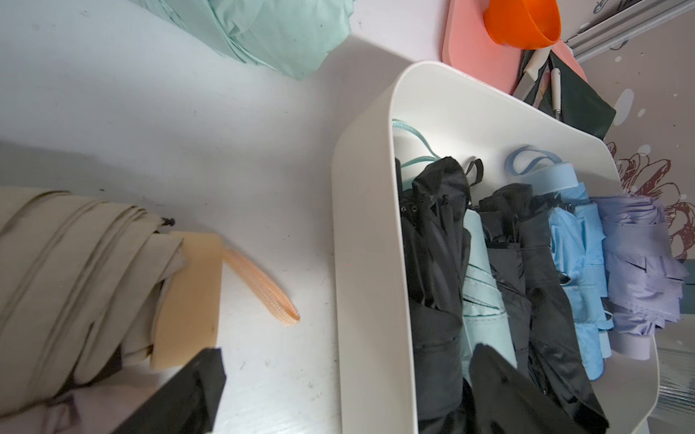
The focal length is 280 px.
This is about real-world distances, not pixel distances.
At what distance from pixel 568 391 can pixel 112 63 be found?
346 millimetres

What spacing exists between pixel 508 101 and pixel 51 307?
10.60 inches

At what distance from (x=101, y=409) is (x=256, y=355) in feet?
0.231

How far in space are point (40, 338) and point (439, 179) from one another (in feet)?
0.563

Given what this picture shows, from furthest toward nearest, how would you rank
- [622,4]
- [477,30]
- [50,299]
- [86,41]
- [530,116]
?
[622,4]
[477,30]
[530,116]
[86,41]
[50,299]

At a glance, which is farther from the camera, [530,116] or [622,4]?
[622,4]

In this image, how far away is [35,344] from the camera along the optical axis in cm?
8.9

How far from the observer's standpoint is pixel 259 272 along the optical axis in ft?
0.540

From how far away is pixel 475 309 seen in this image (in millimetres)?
173

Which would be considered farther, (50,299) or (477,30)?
(477,30)

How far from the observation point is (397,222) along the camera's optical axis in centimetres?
12.3

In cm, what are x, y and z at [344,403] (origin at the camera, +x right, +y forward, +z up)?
(-0.1, 17.1, -10.1)

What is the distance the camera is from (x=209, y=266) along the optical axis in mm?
126

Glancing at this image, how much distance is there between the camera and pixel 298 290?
179 mm

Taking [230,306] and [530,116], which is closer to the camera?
[230,306]

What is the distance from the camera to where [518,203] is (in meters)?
0.240

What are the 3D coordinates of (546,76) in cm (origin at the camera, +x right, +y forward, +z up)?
(32.0, 44.0, 21.2)

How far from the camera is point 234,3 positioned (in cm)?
12.3

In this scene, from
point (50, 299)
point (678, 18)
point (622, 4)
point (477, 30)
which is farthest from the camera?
point (622, 4)

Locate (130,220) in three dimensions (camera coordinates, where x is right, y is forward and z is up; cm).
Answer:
(-8.5, 11.1, -0.1)

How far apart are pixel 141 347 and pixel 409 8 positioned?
0.334 meters

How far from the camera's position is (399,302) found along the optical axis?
120 mm

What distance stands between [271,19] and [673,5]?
0.763 m
